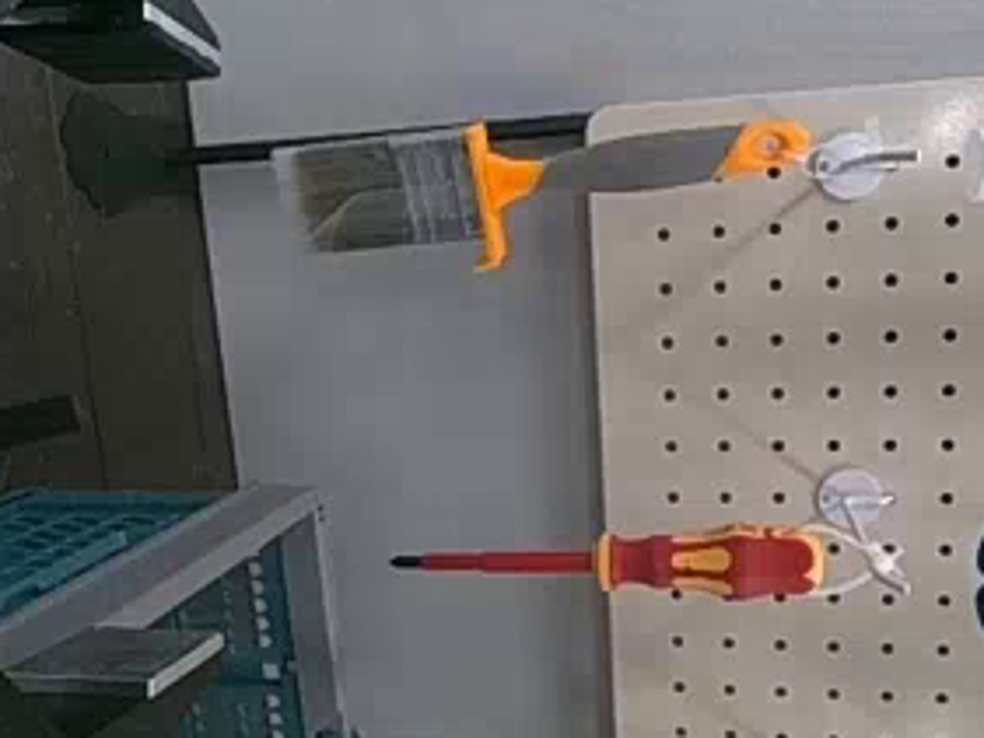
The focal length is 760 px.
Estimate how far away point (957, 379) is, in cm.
39.1
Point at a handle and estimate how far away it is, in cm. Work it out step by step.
Location: (740, 561)
Endpoints: (597, 563), (824, 563)
Span in the image = 824 − 597 = 227 px
Physical span ≈ 10.0 cm
Depth = focal length × physical span / span in the image = 760 × 10.0 / 227 = 33.5 cm
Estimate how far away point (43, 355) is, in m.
0.377
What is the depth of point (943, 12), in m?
0.405
